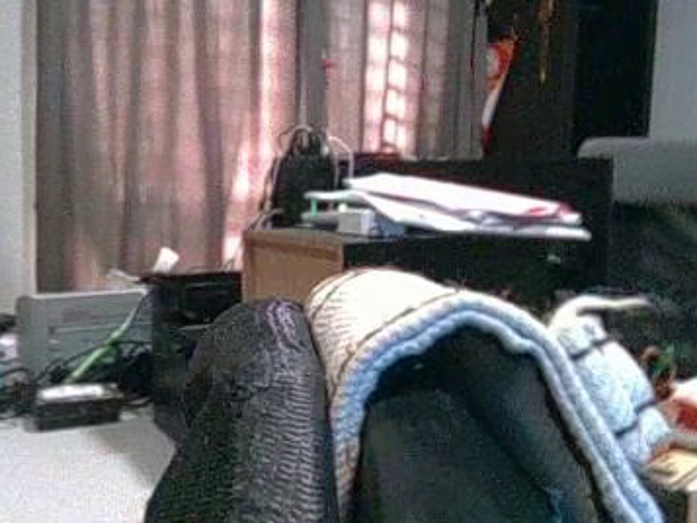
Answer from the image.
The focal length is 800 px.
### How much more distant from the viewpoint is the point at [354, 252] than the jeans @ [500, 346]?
80.3 cm

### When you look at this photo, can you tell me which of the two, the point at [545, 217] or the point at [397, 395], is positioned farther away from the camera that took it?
The point at [545, 217]

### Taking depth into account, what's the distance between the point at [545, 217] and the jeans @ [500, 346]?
92.2 cm

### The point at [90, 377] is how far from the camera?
142.8 cm

